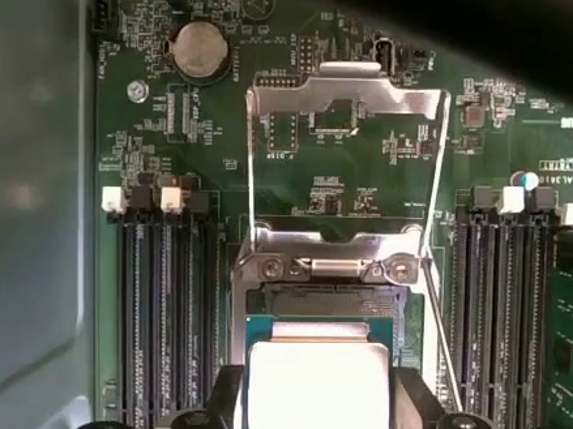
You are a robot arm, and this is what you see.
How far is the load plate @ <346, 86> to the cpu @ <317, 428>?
Somewhere around 10.1 cm.

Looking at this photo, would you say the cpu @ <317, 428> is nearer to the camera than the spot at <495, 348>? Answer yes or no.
Yes.

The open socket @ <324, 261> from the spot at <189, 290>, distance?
The distance is about 5.1 cm.

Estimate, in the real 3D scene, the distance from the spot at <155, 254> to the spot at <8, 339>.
Approximately 6.0 cm.

